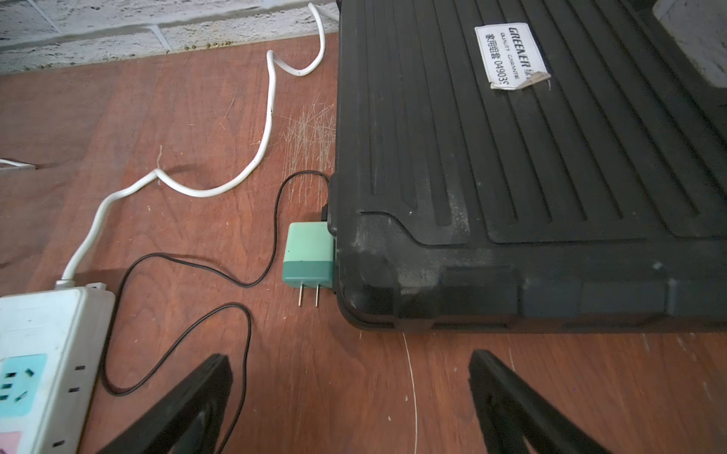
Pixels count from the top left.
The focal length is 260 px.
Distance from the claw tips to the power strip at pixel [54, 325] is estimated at 23.4 cm.
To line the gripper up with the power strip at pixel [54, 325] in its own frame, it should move 21.7 cm left and 5.4 cm down.
